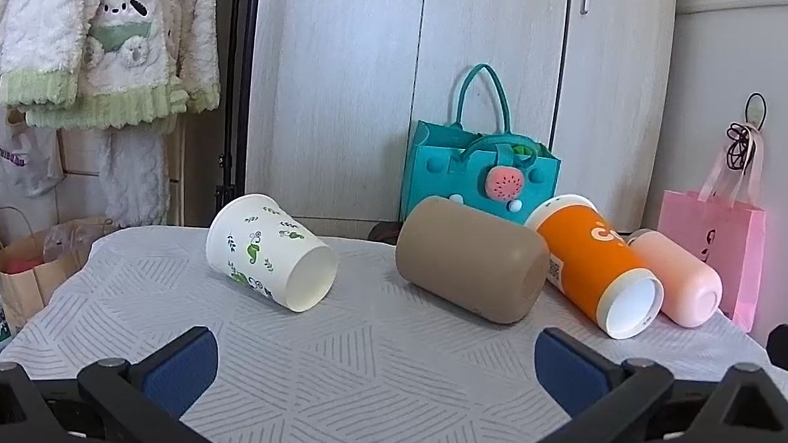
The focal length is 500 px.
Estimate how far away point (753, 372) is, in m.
0.07
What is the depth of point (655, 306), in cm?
35.4
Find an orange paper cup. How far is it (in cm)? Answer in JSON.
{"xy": [595, 269], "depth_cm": 36.8}
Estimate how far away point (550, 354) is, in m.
0.13
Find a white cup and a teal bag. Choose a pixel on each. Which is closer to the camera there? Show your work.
White cup: at (255, 245), depth ~ 34.0 cm
Teal bag: at (503, 175), depth ~ 89.6 cm
Compare the depths: 34.0 < 89.6
Answer: white cup
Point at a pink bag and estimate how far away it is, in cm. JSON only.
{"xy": [721, 229], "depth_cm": 84.3}
